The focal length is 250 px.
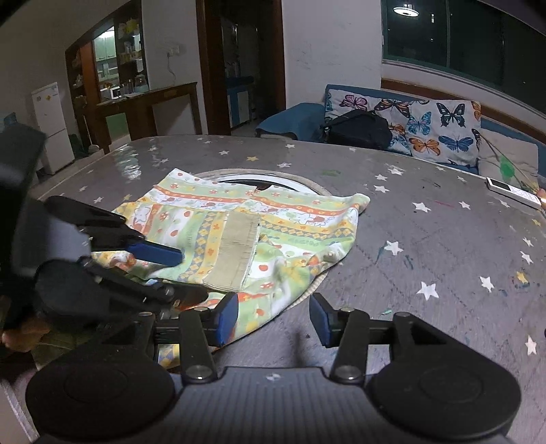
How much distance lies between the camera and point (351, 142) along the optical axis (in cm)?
130.5

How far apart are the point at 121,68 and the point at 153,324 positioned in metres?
3.723

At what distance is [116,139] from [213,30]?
2.738m

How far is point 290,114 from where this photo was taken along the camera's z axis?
1.346 m

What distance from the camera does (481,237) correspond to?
26.1 centimetres

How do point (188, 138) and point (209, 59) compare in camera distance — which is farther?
point (209, 59)

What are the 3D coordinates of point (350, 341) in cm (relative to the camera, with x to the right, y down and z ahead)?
(2.4, 3.2, 7.2)

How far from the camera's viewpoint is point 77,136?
3252 mm

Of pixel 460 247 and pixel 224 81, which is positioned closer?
pixel 460 247

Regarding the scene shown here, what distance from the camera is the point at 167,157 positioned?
523mm

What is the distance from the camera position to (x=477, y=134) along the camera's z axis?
3.909ft

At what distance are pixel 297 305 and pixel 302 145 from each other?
1.358 feet

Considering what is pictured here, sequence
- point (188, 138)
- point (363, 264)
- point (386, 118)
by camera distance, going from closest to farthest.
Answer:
point (363, 264) < point (188, 138) < point (386, 118)

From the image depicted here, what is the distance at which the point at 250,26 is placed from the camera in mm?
2989

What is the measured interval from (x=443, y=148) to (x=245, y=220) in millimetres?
1670

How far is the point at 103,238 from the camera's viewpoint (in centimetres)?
16.8

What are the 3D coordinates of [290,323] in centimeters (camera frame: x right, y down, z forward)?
(1.4, 6.7, 19.3)

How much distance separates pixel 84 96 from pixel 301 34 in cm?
380.7

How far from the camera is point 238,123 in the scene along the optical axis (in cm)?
305.2

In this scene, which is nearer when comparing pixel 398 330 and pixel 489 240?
pixel 398 330

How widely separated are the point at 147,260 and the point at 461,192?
1.599 ft

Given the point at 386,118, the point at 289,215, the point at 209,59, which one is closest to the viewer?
the point at 289,215

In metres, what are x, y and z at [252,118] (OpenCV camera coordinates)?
(-0.291, -1.746, 3.422)
